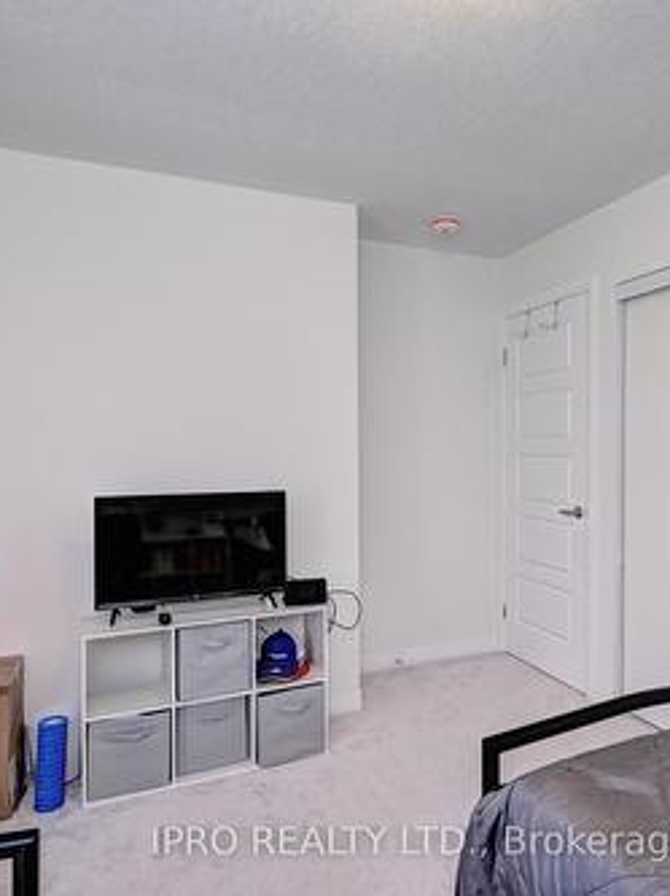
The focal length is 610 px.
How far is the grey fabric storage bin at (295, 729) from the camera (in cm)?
270.1
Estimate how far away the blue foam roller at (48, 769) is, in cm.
233.1
